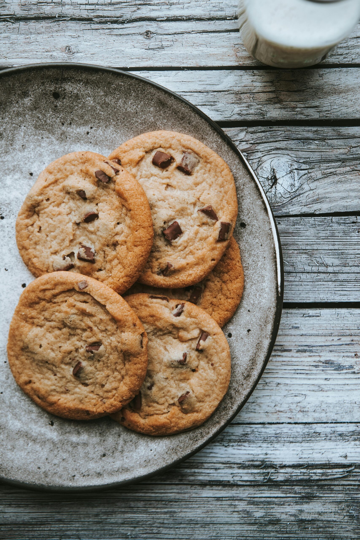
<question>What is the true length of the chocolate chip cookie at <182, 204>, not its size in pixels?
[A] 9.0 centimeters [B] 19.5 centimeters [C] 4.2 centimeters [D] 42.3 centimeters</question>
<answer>A</answer>
